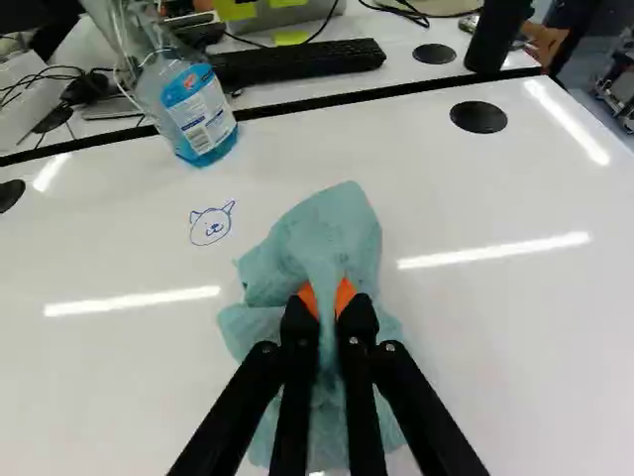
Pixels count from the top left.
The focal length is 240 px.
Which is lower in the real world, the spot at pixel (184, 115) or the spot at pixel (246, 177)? spot at pixel (246, 177)
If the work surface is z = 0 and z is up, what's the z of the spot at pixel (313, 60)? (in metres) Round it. 0.03
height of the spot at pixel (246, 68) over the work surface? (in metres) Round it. 0.03
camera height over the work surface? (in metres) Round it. 0.25
